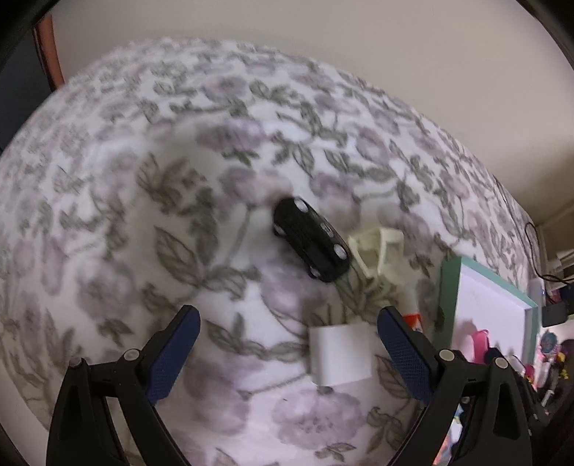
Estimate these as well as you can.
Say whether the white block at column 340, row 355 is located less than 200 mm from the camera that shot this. Yes
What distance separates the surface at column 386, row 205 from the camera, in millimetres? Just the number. 216
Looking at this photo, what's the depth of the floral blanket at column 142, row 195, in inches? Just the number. 6.8
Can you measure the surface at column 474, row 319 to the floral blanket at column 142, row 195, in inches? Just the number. 14.9
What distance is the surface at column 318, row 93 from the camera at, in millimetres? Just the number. 280
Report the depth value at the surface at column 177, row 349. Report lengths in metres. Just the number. 0.079
